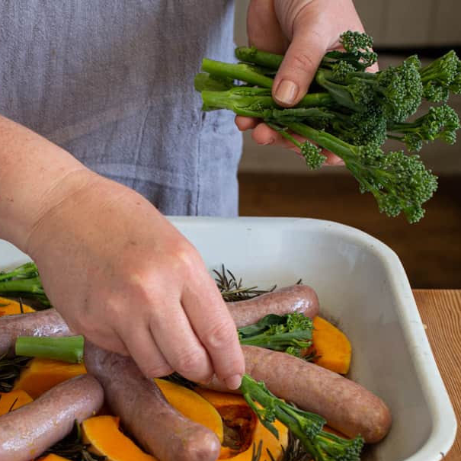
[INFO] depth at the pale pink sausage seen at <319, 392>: 70 cm.
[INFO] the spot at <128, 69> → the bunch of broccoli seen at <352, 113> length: 19 cm.
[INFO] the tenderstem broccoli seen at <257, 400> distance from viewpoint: 68 cm.
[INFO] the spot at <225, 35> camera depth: 88 cm.
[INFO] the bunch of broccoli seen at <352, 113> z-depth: 75 cm.
